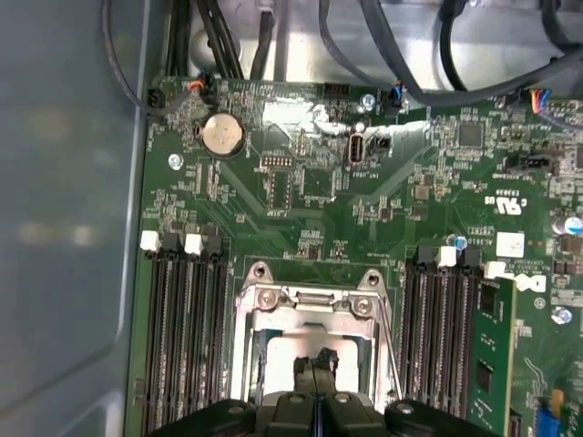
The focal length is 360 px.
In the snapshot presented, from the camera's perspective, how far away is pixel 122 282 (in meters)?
0.175

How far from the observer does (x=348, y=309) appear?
17.4 cm

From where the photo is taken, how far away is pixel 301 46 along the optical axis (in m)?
0.198

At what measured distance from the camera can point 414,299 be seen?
0.175 metres

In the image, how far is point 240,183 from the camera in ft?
0.599

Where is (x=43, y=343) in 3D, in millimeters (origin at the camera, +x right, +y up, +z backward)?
(-85, -41, -122)

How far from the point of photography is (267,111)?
183 mm

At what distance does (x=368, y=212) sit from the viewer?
0.591ft

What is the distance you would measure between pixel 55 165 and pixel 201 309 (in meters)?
0.092

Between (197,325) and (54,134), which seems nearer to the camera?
(54,134)

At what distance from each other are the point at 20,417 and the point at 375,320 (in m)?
0.142

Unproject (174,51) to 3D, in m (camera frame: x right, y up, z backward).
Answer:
(-0.065, 0.096, -0.201)

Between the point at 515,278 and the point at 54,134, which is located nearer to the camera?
the point at 54,134

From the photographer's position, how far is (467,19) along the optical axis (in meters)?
0.194

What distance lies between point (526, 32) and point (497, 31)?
15 mm

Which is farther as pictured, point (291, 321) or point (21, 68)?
point (291, 321)

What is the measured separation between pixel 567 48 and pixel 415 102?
2.80 inches
